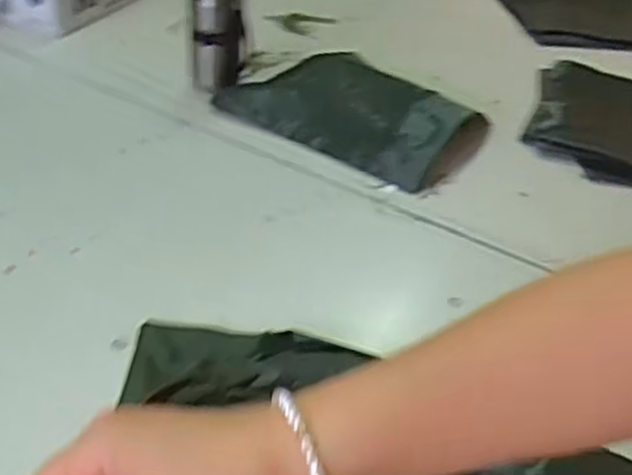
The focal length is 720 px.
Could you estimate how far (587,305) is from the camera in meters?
0.303

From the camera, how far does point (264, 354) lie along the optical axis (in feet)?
2.055

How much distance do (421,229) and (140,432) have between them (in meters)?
0.560

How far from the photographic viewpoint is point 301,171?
87.5 cm

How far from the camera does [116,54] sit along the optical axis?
3.506 ft

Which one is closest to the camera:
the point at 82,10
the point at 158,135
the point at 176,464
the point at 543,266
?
the point at 176,464

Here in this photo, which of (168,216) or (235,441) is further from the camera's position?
(168,216)

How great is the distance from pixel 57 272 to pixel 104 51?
18.96 inches

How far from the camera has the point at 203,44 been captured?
3.225 ft

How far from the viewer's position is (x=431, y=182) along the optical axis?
0.892 metres

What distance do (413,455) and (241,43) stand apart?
0.783m

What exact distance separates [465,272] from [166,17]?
2.504ft

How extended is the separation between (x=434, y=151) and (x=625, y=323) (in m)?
0.581

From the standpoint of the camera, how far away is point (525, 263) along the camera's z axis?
2.521 feet

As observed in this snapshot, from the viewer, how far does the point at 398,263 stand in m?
0.759

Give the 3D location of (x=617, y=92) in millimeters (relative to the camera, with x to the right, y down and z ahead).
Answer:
(438, -211, 1096)

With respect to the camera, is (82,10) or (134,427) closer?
(134,427)

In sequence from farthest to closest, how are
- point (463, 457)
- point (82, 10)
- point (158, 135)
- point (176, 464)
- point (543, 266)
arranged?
point (82, 10), point (158, 135), point (543, 266), point (463, 457), point (176, 464)

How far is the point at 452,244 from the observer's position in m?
0.783

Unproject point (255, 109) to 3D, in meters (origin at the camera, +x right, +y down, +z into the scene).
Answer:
(-0.081, -0.170, 0.967)

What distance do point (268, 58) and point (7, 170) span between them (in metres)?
0.474

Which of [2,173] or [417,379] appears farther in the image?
[2,173]

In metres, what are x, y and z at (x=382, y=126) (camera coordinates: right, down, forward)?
(0.082, -0.137, 0.912)
